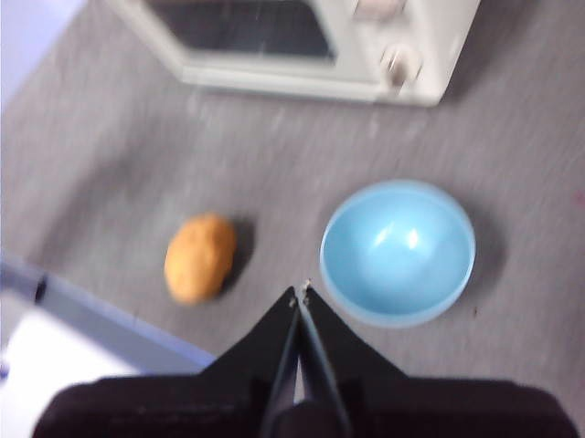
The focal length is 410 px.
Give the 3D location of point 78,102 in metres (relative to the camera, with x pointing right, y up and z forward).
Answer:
(-0.371, 0.193, 0.694)

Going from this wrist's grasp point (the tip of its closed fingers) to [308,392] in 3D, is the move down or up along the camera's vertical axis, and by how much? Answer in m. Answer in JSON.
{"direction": "down", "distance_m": 0.019}

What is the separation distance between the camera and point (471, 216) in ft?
1.221

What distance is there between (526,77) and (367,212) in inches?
8.42

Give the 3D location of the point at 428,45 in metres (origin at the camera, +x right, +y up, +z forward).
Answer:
(0.106, 0.143, 0.344)

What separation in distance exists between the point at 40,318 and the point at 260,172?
1.072 feet

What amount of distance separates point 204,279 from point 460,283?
0.231 m

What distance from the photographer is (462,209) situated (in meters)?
0.378

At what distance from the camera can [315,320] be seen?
0.340 feet

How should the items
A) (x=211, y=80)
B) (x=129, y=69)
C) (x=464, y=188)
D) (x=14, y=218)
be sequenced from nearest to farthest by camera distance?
(x=464, y=188)
(x=211, y=80)
(x=14, y=218)
(x=129, y=69)

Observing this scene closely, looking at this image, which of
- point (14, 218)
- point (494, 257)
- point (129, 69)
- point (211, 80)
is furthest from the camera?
point (129, 69)

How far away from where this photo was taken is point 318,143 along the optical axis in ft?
1.546

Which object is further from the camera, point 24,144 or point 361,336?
point 24,144

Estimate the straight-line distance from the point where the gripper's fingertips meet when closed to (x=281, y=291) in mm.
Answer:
282

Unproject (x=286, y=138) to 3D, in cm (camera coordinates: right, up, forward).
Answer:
(-1.6, 9.5, 49.2)

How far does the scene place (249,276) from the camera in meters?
0.431

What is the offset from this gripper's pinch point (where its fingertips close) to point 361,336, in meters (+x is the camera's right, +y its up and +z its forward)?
(0.055, -0.080, 0.234)

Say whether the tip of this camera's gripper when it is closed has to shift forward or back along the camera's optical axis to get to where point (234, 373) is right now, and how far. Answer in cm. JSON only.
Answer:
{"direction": "back", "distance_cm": 5.6}

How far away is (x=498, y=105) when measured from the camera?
0.406 metres

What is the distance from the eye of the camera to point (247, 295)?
422mm

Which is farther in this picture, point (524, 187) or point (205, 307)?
point (205, 307)

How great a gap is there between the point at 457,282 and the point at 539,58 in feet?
0.843

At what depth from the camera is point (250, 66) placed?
490 millimetres

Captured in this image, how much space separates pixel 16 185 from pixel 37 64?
30.8cm

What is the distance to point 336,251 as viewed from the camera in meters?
0.368

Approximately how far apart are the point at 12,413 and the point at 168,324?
0.692ft

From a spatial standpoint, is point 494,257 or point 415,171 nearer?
point 494,257
